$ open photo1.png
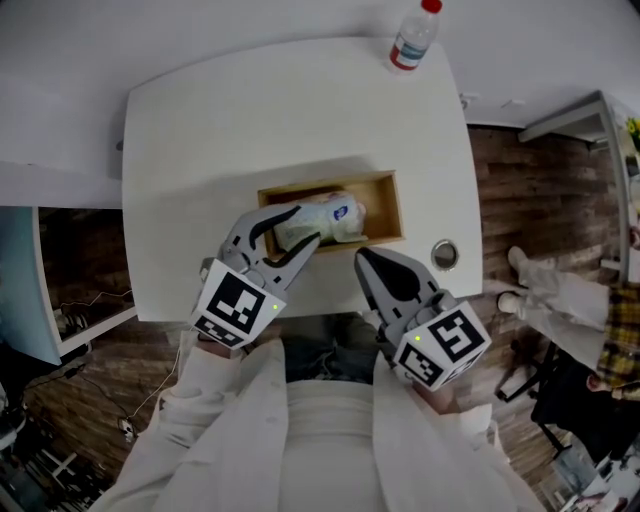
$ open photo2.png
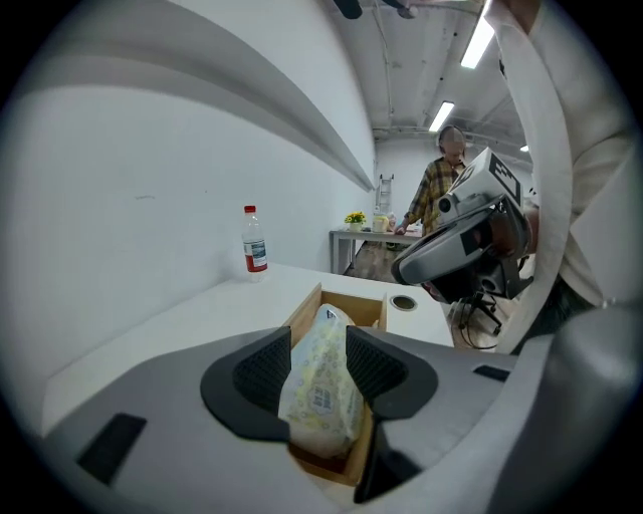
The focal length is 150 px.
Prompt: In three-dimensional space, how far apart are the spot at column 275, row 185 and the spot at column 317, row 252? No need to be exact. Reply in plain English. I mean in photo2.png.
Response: They're about 0.6 m apart.

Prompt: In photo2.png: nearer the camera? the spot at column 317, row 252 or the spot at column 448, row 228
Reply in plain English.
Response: Closer: the spot at column 448, row 228

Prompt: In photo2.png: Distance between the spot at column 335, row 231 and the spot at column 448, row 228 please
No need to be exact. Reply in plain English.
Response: 1.2 m

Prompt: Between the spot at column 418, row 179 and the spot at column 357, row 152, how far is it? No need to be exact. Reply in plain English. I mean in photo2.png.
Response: The distance is about 3.5 m.

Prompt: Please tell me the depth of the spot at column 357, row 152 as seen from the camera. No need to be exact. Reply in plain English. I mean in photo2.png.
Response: The depth is 1.4 m.

